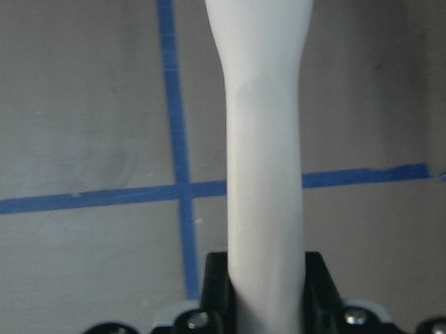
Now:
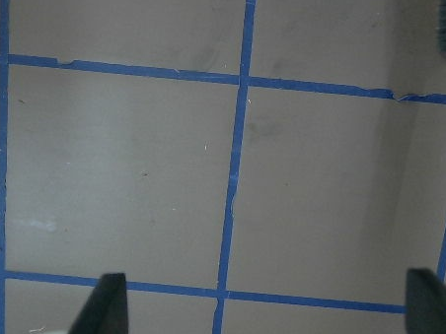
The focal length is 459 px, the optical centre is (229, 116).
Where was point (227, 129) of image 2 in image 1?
[175, 268]
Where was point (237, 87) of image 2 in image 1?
[176, 202]
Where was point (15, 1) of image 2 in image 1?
out of view
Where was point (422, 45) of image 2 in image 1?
out of view
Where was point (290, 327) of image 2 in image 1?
out of view
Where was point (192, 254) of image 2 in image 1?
out of view
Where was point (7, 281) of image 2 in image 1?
out of view
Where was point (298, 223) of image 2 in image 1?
out of view
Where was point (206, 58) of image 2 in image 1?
[120, 168]
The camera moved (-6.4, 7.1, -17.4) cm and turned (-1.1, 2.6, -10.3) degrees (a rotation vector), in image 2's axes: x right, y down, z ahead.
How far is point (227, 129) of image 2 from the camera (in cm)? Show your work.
Match in image 1: (175, 268)
Lens distortion: small
Corrected for the turn = (175, 268) rotated by (1.1, -2.6, 10.3) degrees = (129, 245)
Parallax in y = 245 - 129 = 116 px
Pixels from centre = 245 - 116 = 129 px
Depth = (focal length × move down - pixels from centre × move ahead) / parallax = (459 × 7.1 - 129 × (-17.4)) / 116 = (3258.9 - (-2244.6)) / 116 = 5503.5 / 116 = 47.4 cm
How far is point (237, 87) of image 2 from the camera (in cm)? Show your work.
Match in image 1: (176, 202)
Lens distortion: small
Corrected for the turn = (176, 202) rotated by (1.1, -2.6, 10.3) degrees = (141, 181)
Parallax in x = 141 - 237 = -96 px
Pixels from centre = 141 - 229 = -88 px
Depth = (focal length × move right - pixels from centre × move ahead) / parallax = (459 × (-6.4) - (-88) × (-17.4)) / (-96) = (-2937.6 - 1531.2) / (-96) = -4468.8 / (-96) = 46.6 cm
